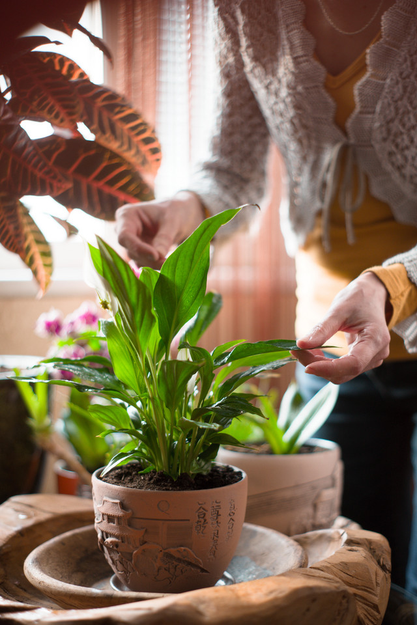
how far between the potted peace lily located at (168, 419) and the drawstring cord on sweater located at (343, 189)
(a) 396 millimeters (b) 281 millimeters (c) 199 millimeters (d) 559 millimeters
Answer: a
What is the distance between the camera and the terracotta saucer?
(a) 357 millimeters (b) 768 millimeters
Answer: b
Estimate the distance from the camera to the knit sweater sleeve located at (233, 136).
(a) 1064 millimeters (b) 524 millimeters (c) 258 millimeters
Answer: a
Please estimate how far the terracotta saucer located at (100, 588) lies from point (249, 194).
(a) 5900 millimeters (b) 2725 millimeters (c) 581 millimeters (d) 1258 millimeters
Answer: c
